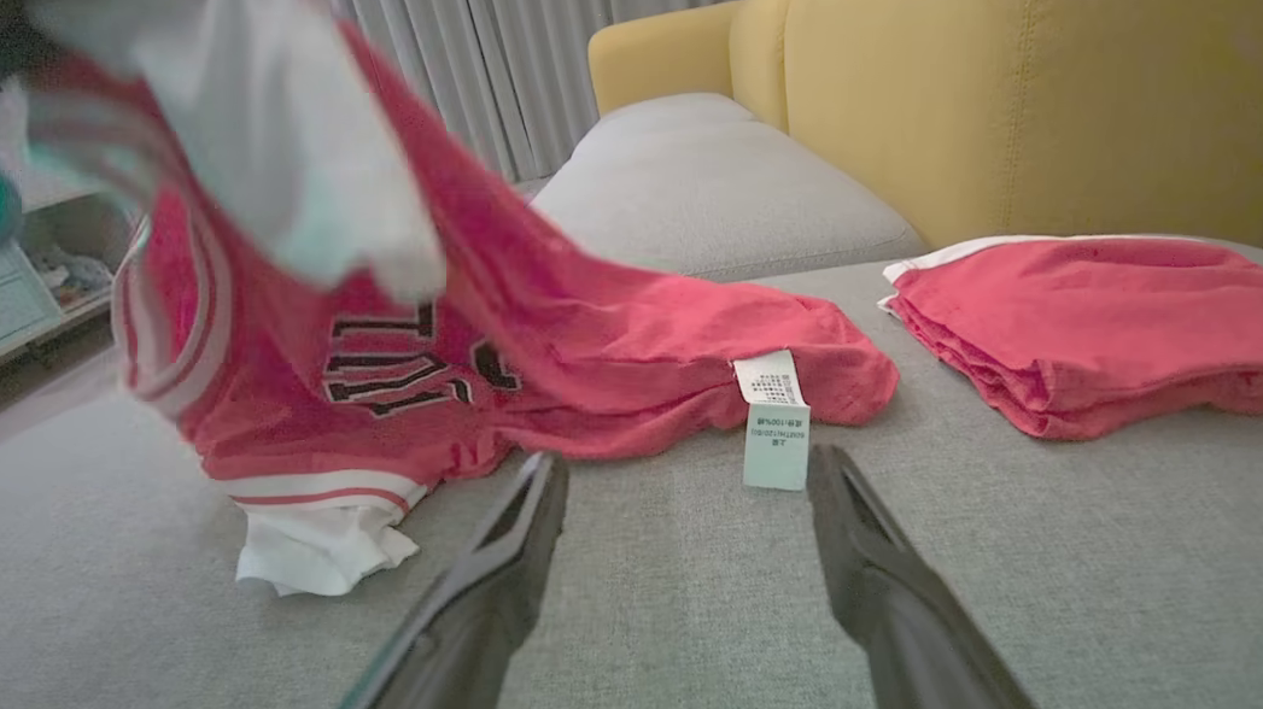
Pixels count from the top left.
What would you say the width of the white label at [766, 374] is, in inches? 0.9 inches.
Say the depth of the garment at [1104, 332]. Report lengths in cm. 25.4 centimetres.
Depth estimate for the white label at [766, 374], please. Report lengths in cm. 25.0 centimetres.
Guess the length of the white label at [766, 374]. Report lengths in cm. 5.7 centimetres.
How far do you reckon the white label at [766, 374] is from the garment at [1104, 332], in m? 0.149 metres.
